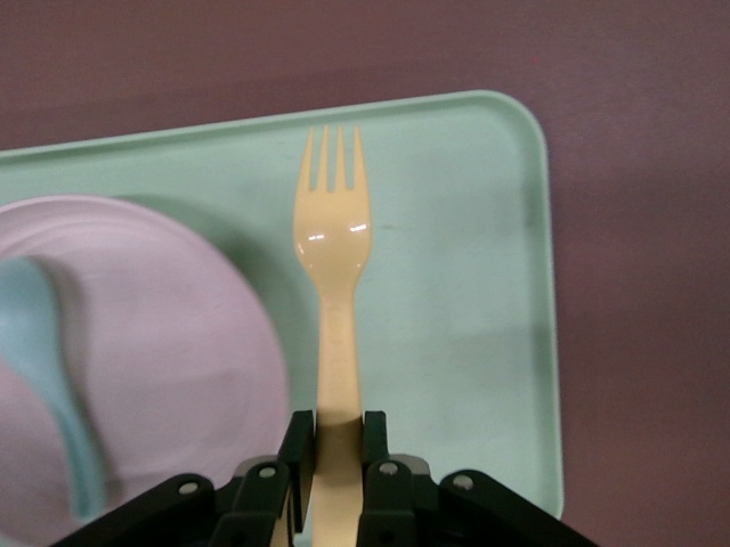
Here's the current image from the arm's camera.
* **Euclidean the small pale-yellow plastic fork at [332, 263]–the surface at [403, 324]:** 86 mm.
* **Euclidean the surface at [153, 172]–the surface at [512, 464]:** 256 mm.
* **Euclidean the surface at [48, 160]–the surface at [481, 81]:** 225 mm.
* **Euclidean the surface at [349, 111]–the surface at [402, 414]:** 166 mm.
* **the small pale-yellow plastic fork at [332, 263] observed depth:** 168 mm.
